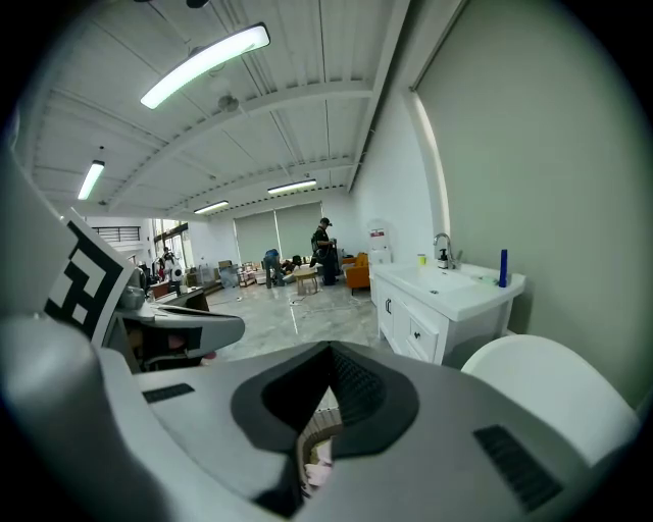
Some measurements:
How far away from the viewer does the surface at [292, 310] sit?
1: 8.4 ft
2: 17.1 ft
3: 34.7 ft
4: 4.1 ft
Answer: 1
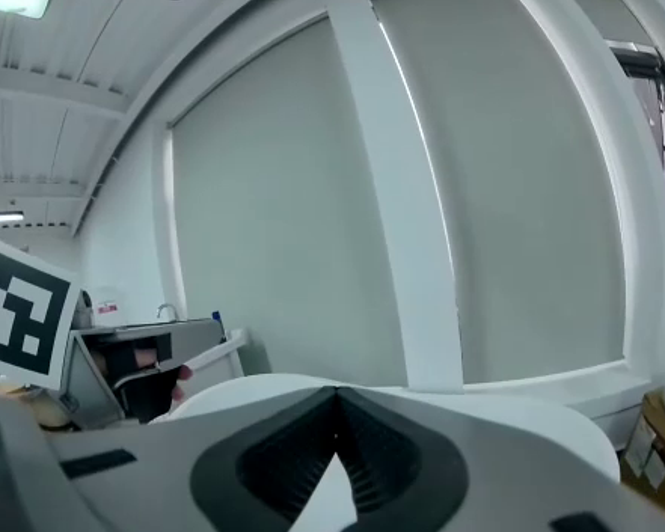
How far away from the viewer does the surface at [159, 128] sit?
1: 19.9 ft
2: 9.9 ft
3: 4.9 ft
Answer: 3
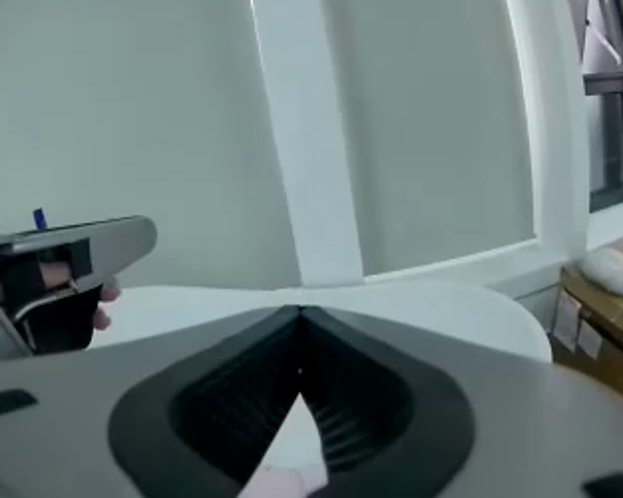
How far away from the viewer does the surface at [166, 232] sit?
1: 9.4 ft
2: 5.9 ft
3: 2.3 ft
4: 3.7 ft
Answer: 4
